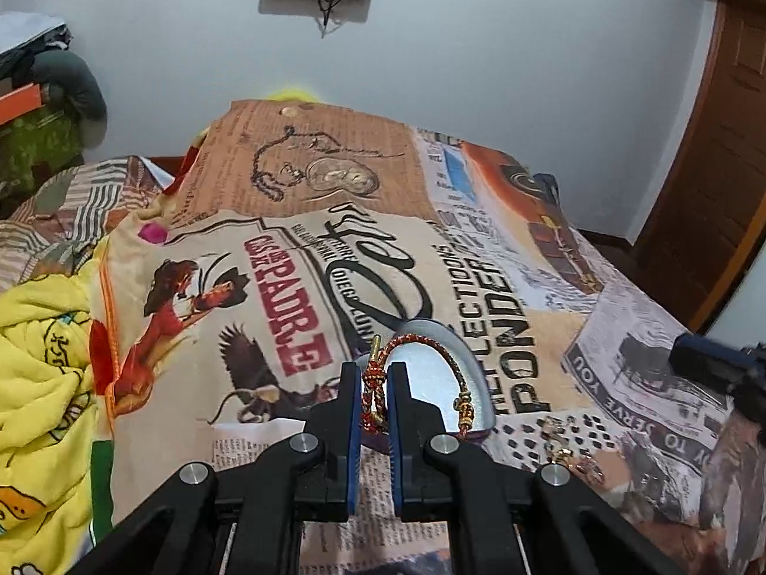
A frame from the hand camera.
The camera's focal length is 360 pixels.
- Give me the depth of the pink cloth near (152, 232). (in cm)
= 45.2
